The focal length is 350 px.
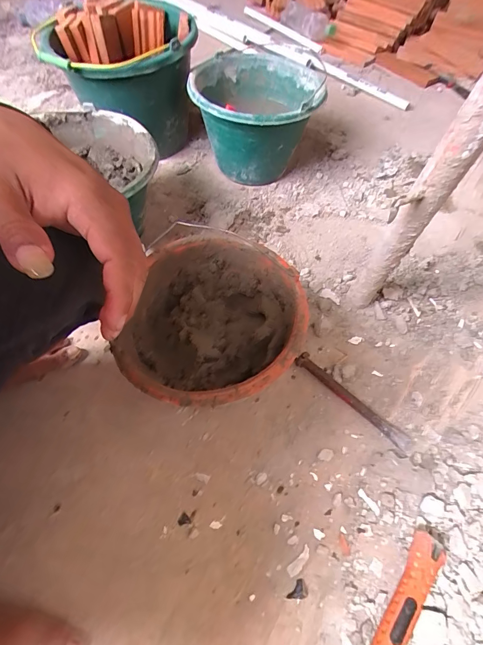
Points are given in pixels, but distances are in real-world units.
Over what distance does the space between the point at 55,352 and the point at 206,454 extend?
29.4 centimetres

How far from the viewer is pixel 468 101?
351 millimetres

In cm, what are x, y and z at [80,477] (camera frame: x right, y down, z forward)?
(-21.9, 21.0, 47.6)

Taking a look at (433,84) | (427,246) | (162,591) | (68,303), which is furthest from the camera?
(433,84)

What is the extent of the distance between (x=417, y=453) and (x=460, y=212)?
1.841 ft

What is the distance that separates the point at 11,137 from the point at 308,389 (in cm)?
47.5

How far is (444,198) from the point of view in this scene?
0.422 metres

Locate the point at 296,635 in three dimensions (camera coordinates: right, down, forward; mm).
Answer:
(62, 355, 398)

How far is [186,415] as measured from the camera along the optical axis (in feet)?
1.733

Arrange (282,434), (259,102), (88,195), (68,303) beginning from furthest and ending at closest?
(259,102) → (282,434) → (68,303) → (88,195)

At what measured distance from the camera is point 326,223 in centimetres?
75.4

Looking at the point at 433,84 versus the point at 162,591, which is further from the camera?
the point at 433,84

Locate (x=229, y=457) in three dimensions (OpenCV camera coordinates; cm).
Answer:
(-1.8, 19.1, 49.6)

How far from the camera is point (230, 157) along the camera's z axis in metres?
0.744

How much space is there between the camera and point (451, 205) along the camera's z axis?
0.781 m

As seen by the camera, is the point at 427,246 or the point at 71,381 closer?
the point at 71,381

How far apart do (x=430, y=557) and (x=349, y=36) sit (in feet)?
4.754

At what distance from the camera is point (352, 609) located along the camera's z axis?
0.412 m

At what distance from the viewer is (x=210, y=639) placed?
396mm

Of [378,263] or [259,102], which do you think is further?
[259,102]

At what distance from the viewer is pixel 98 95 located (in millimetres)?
685

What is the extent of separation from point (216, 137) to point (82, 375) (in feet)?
1.748

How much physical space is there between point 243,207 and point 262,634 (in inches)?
27.73
